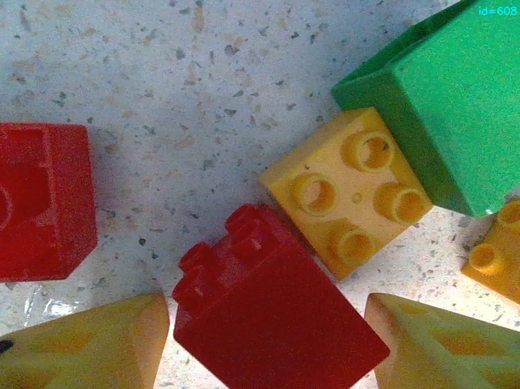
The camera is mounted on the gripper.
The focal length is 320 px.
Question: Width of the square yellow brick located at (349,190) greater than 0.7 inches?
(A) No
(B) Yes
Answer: B

